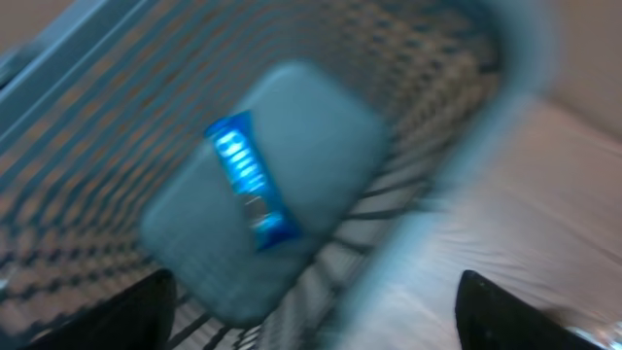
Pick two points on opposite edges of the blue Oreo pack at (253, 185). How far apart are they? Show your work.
Physical size ≈ 19.4 cm
Opposite edges: (225, 118), (277, 242)
Size in pixels = √((277 − 225)² + (242 − 118)²) = 134 px
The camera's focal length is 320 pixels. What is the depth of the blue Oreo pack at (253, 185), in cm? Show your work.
Distance = focal length × physical size / size in pixels = 320 × 19.4 / 134 = 46.3 cm
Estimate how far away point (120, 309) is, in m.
0.069
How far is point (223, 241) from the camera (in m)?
0.442
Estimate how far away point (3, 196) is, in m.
0.264
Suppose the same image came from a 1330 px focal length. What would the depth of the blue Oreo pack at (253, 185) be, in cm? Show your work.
Distance = focal length × physical size / size in pixels = 1330 × 19.4 / 134 = 192.6 cm
